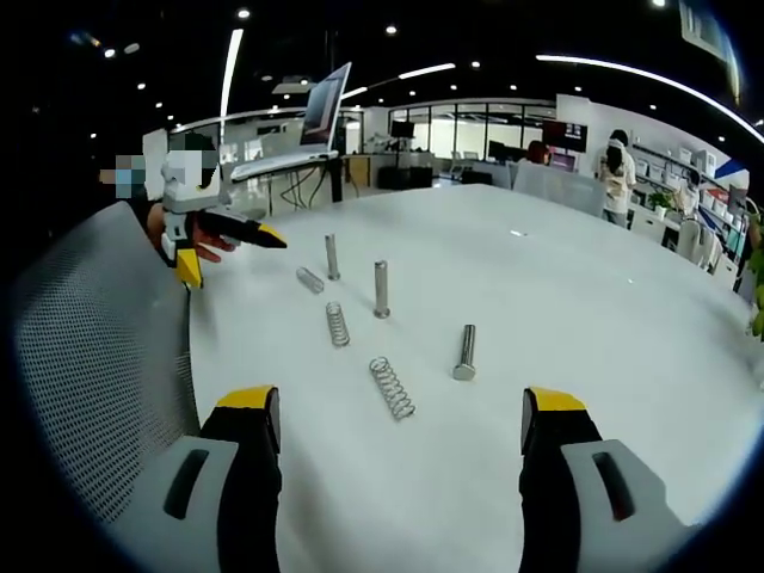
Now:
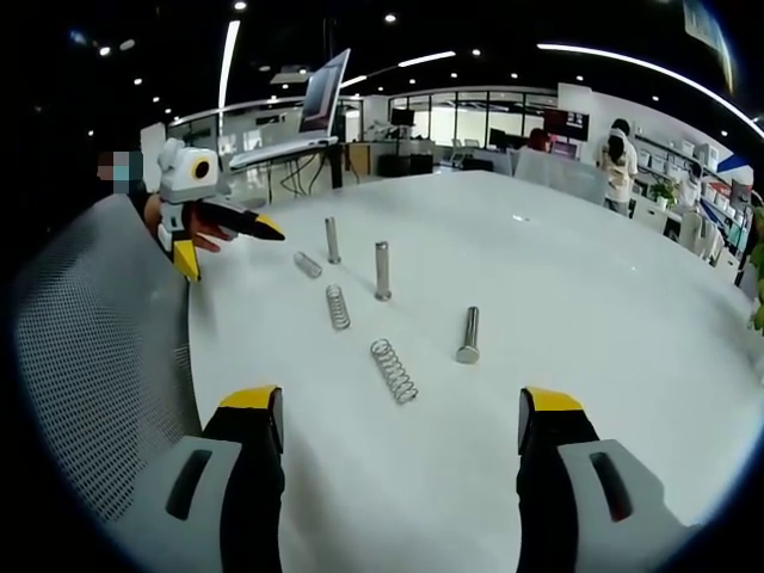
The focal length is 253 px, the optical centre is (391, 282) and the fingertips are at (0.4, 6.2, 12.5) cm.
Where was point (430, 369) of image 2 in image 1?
[427, 386]
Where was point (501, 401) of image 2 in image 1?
[499, 415]
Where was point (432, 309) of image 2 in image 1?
[430, 327]
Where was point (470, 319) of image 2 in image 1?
[466, 336]
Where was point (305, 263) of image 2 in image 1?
[307, 278]
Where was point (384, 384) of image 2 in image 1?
[383, 401]
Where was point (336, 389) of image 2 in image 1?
[335, 404]
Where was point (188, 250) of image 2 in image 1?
[191, 258]
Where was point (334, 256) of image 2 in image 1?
[334, 272]
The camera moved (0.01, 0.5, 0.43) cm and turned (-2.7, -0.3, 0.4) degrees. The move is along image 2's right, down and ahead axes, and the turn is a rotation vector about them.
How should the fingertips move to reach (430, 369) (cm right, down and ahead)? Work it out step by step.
Same point in image 1: (427, 386)
Lens distortion: small
Without the rotation = (427, 386) rotated by (2.7, 0.3, -0.4) degrees = (428, 372)
Shift in y = 372 − 369 = 3 px, too small to triangulate
Depth ≈ 17.9 cm
Right of the camera ≈ 2.9 cm
Down from the camera ≈ 6.5 cm
From the fingertips = (right, down, depth) − fingertips = (2.9, 6.5, 17.9) − (0.4, 6.2, 12.5) = (2.5, 0.3, 5.4) cm
Would the fingertips close on that exact spot? no
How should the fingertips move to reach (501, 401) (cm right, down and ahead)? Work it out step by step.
Same point in image 1: (499, 415)
Lens distortion: too large to triangulate
Depth ≈ 15.0 cm
Right of the camera ≈ 7.6 cm
Down from the camera ≈ 8.3 cm
From the fingertips = (right, down, depth) − fingertips = (7.6, 8.3, 15.0) − (0.4, 6.2, 12.5) = (7.2, 2.1, 2.5) cm
Would the fingertips close on that exact spot? no
